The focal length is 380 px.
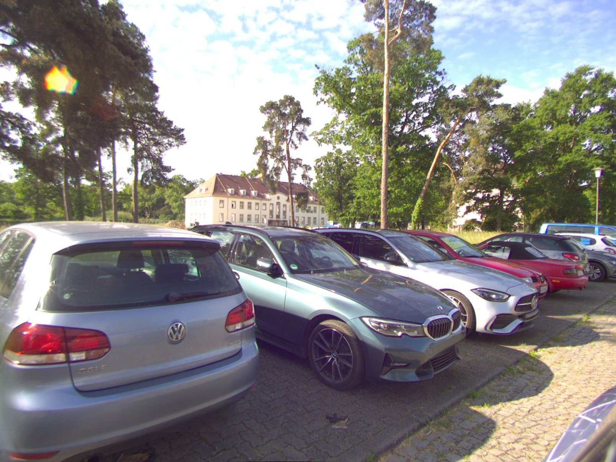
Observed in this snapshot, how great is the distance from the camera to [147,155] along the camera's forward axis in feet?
152

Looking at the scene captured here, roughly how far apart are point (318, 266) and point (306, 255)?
1283mm

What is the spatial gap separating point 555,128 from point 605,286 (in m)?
62.7

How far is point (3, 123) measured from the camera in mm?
9355

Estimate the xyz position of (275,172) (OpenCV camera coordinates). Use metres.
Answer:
(-5.25, -9.05, 61.39)

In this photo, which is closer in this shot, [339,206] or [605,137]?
[605,137]

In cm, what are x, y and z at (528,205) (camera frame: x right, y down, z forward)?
(3678, -411, 6648)

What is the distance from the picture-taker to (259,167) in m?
59.3

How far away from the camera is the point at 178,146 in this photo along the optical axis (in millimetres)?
46774

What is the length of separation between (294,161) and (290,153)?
1.38 meters

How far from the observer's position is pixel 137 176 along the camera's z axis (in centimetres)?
4451

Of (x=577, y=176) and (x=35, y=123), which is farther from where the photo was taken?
(x=577, y=176)

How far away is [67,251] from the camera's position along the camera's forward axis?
2082 millimetres

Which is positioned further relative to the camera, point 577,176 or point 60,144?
point 577,176

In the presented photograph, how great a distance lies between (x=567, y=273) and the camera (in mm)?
8864

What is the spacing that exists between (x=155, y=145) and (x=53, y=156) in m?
45.1

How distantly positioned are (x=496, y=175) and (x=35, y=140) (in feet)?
180

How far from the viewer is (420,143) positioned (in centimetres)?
5076

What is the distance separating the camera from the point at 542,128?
5398cm

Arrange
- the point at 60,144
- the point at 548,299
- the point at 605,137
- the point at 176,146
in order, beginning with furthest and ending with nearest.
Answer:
1. the point at 605,137
2. the point at 176,146
3. the point at 548,299
4. the point at 60,144

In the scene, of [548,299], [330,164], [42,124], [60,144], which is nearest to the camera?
[60,144]

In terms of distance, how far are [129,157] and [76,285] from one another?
138 ft

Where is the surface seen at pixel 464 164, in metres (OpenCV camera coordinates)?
(19.59, -8.12, 49.37)
